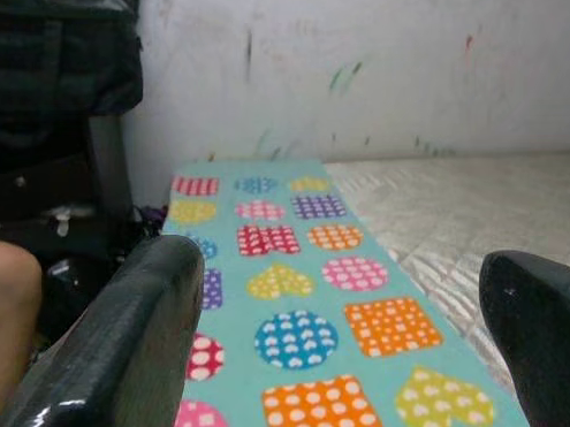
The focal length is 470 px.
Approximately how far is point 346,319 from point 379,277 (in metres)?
0.14

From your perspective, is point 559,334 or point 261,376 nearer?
point 559,334

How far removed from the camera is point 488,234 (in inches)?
38.75

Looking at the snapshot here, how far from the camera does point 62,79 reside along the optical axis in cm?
97.3

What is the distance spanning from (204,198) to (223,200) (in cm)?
5.2

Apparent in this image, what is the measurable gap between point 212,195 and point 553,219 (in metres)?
0.82

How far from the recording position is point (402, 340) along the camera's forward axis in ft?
2.20

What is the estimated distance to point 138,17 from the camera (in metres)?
1.28

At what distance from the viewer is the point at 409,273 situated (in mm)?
846

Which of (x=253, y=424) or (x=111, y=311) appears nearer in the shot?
(x=111, y=311)

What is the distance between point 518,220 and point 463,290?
1.202ft

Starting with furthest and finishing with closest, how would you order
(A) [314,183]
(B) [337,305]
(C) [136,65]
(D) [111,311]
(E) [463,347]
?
(A) [314,183] → (C) [136,65] → (B) [337,305] → (E) [463,347] → (D) [111,311]

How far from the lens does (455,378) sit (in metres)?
0.59

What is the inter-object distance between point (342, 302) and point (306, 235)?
0.25 metres

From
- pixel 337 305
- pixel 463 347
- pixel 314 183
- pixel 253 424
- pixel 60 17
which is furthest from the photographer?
pixel 314 183

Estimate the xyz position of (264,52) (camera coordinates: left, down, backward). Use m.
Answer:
(0.057, -0.458, -1.362)

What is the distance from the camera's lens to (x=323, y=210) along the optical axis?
111.1 cm

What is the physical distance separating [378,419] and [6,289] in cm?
61.8

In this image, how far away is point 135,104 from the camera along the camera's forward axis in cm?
113.4

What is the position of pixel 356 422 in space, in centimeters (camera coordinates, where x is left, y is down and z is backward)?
(-8.3, 24.5, -53.2)

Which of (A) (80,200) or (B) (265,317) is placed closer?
(B) (265,317)

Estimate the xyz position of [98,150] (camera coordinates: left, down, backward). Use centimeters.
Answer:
(41.7, -14.1, -108.3)

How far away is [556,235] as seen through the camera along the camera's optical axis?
0.97 m
